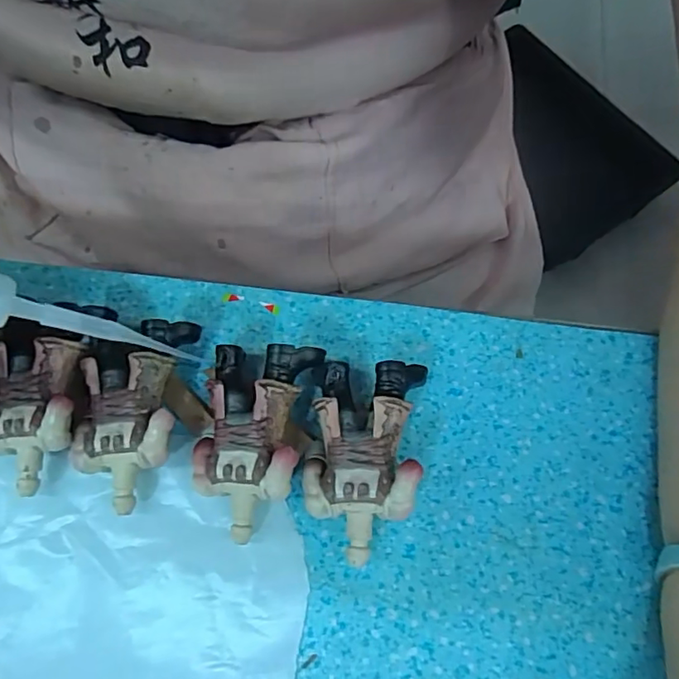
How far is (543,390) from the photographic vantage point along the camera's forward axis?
0.187 metres

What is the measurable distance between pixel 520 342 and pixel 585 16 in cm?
125.6

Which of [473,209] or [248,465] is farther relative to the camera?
[473,209]

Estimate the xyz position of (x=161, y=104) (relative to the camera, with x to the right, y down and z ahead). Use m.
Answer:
(-0.085, -0.111, 0.258)

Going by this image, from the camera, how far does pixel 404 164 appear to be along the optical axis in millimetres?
325

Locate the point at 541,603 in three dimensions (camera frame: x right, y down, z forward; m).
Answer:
(0.060, 0.079, 0.162)

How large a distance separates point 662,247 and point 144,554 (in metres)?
1.058

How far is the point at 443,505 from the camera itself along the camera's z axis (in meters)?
0.174

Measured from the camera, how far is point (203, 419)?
0.184 meters

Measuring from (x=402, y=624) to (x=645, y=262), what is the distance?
102.6 centimetres

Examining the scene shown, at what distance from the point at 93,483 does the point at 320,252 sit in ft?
0.635

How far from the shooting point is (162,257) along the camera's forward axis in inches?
12.46

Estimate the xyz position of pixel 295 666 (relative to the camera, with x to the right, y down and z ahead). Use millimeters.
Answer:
(-13, 96, 159)

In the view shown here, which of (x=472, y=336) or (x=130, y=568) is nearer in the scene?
(x=130, y=568)

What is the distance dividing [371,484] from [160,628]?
0.251 ft

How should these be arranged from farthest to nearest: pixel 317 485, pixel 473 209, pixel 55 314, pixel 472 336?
pixel 473 209, pixel 472 336, pixel 317 485, pixel 55 314

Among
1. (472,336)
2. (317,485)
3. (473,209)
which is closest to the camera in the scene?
(317,485)

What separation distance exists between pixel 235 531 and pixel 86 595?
0.050m

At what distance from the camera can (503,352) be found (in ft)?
0.633

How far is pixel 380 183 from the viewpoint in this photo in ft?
1.056

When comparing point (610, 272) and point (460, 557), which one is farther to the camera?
point (610, 272)

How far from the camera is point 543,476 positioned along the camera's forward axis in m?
0.177

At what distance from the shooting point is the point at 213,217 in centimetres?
30.8
